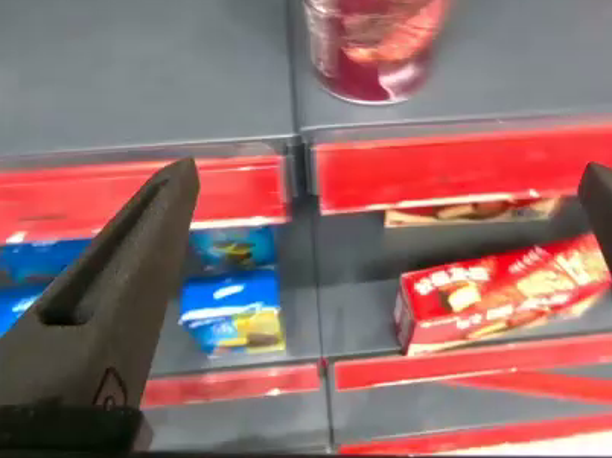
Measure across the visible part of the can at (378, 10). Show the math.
Physical size ~ 6.8 cm
Opposite edges: (305, 10), (446, 10)
Size in the image = 446 - 305 = 141 px
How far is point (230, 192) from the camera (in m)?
0.260
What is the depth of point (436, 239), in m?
0.672
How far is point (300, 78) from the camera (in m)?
0.284
